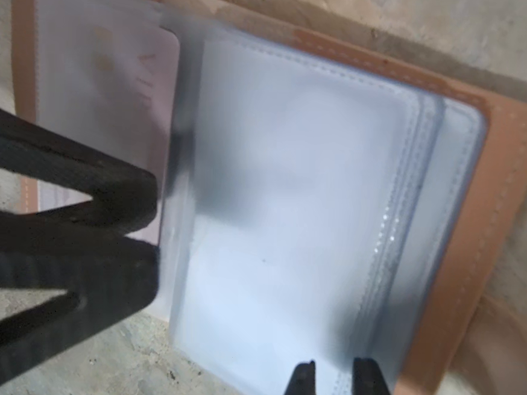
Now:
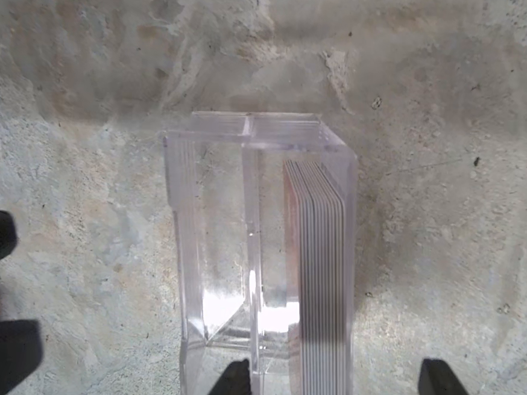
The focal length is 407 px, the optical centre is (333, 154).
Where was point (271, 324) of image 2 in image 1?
out of view
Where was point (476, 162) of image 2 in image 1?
out of view
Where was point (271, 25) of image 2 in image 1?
out of view
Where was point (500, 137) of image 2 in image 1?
out of view
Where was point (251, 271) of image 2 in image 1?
out of view
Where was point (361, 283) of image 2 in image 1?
out of view
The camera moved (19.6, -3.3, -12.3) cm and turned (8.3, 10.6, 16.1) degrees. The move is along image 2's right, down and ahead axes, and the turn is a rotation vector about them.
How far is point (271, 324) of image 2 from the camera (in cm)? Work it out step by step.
In image 1: out of view, so can't triangulate
Depth ≈ 18.9 cm
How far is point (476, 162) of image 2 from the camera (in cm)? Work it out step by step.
In image 1: out of view, so can't triangulate
Depth ≈ 16.2 cm
